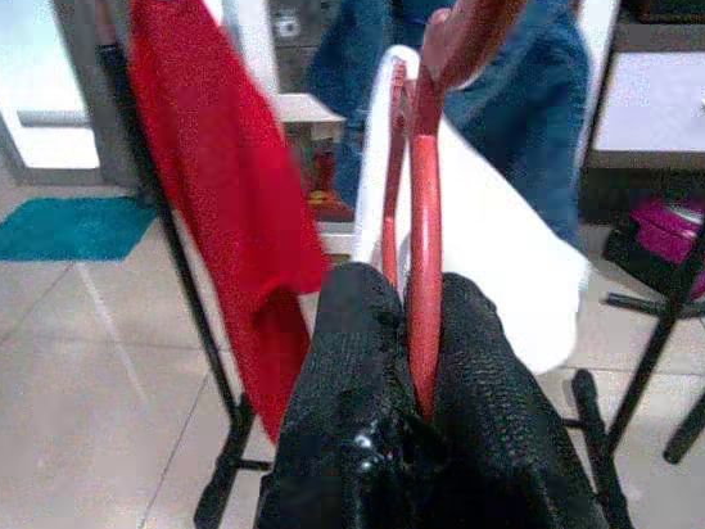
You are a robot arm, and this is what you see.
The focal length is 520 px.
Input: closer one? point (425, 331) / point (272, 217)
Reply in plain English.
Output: I'd say point (425, 331).
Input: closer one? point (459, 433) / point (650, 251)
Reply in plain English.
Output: I'd say point (459, 433).
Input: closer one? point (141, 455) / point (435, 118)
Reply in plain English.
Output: I'd say point (435, 118).
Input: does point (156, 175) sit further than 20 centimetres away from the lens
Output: yes
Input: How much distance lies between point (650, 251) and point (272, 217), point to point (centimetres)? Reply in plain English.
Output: Estimated: 99.0 centimetres.
